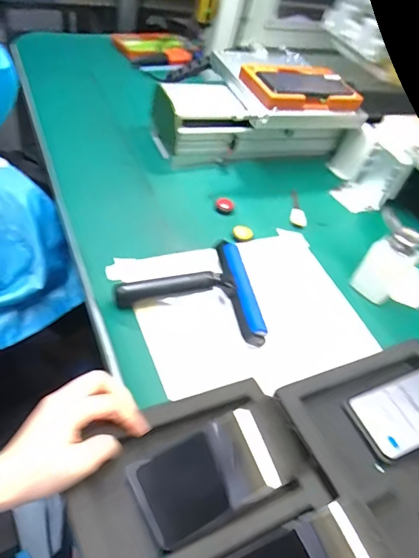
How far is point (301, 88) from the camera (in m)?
0.724
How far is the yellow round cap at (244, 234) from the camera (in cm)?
66.2
